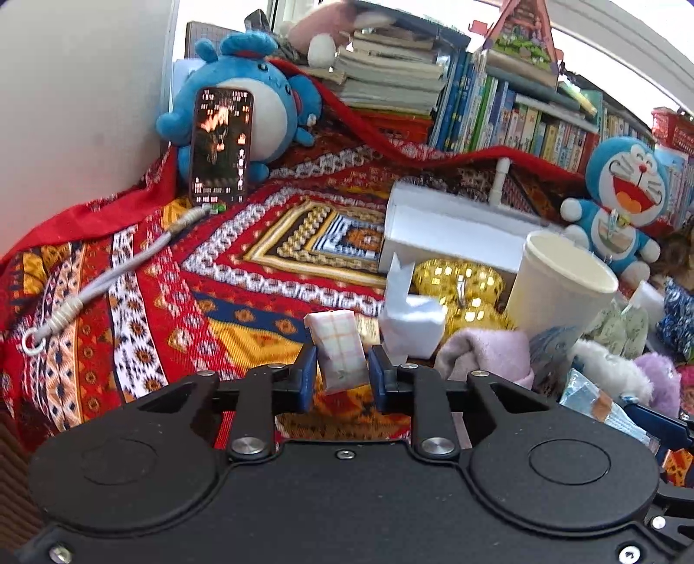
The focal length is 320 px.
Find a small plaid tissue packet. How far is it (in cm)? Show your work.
Pixel: (338, 352)
Edge pixels: (328, 311), (350, 389)
Apparent span = √((350 − 328)² + (389 − 311)²) = 81 px
Physical span ≈ 3.7 cm
Distance from the camera = focal length × physical span / apparent span = 320 × 3.7 / 81 = 14.6 cm
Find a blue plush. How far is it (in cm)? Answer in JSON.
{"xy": [260, 100], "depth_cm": 40.8}
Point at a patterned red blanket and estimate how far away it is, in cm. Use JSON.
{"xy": [217, 304], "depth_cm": 23.5}
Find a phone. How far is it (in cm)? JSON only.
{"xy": [221, 143], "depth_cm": 38.0}
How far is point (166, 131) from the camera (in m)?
0.37
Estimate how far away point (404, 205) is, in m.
0.48
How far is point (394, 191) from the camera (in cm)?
45.0
